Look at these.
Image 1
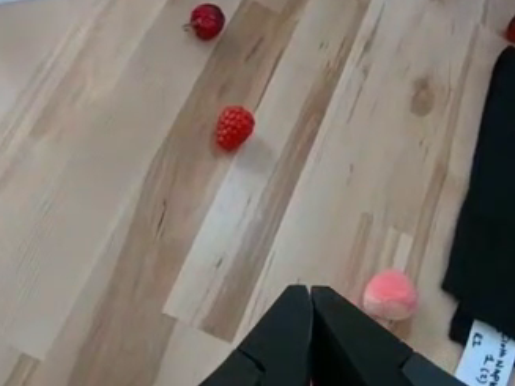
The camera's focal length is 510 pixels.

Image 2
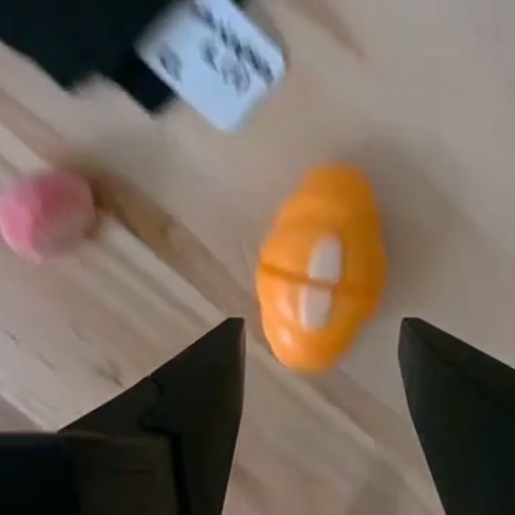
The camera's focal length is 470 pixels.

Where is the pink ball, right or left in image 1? right
